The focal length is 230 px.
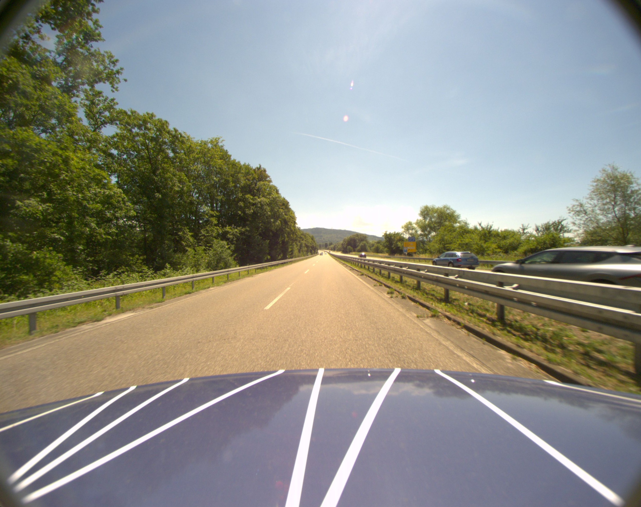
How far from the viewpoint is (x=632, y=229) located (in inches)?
568

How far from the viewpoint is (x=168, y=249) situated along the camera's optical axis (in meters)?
21.8

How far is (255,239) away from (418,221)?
41540mm

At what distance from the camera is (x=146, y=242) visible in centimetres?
2722

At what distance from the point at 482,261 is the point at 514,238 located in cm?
1277

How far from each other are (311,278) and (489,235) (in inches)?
925

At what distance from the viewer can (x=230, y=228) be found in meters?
33.7

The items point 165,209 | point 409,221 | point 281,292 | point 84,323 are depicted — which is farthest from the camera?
point 409,221

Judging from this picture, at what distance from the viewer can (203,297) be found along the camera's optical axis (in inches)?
374

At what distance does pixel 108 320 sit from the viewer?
6.28m

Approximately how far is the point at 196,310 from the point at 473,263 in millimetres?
15991

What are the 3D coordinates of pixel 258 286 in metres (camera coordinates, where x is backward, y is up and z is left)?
(-12.23, -1.65, 3.43)

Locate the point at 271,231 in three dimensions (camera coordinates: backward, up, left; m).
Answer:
(-34.44, 3.70, 7.71)

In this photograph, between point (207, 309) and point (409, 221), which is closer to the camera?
point (207, 309)

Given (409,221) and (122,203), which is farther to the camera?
(409,221)

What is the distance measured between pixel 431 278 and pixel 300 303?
4.64m

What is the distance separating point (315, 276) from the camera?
53.7 ft

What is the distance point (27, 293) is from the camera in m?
7.41

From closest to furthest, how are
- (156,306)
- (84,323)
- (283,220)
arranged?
(84,323) → (156,306) → (283,220)

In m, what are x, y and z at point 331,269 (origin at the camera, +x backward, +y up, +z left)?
(-22.33, -1.38, -1.01)

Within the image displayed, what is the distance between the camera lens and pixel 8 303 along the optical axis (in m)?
6.20

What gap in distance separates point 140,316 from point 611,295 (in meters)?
11.7

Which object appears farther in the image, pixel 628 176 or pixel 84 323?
pixel 628 176
